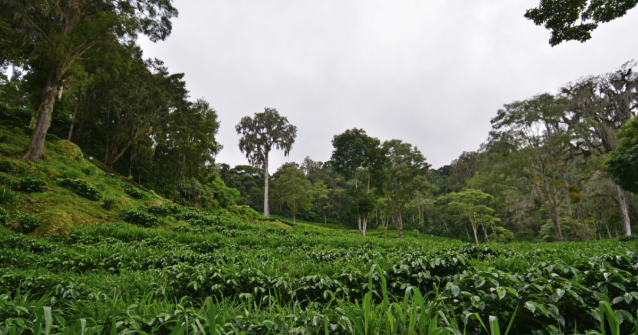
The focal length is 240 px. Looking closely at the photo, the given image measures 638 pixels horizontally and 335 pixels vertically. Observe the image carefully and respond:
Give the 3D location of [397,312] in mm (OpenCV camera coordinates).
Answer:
(525, 964, 1600)

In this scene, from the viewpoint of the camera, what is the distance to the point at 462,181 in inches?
1923

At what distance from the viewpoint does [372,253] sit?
4.58 m

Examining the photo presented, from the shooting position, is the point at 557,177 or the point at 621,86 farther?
the point at 557,177

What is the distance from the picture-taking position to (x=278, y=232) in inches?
406

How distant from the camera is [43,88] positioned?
11.5 m

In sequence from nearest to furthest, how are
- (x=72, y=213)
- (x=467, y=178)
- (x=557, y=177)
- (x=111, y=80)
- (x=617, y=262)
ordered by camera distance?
(x=617, y=262)
(x=72, y=213)
(x=111, y=80)
(x=557, y=177)
(x=467, y=178)

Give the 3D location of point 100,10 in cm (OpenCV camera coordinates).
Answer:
(-966, -695, 1063)

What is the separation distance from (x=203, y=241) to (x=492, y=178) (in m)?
22.6

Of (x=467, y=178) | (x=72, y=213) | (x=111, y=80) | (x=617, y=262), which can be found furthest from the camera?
(x=467, y=178)

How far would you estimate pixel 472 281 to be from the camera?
2.12 meters

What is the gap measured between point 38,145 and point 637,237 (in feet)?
83.4

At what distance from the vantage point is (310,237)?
29.0 feet

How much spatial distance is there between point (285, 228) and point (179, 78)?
17.6m

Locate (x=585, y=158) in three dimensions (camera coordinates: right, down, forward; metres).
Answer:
(21.76, -0.76, 19.66)

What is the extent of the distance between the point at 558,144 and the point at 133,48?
27.5 meters

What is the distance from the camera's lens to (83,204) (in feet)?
26.3

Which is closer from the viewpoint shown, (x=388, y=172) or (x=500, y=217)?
(x=388, y=172)

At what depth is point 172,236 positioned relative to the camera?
7.00m

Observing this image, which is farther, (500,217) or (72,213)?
(500,217)

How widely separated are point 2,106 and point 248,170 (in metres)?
44.6

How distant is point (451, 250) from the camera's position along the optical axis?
3.82 m

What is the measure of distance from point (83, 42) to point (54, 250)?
989 cm
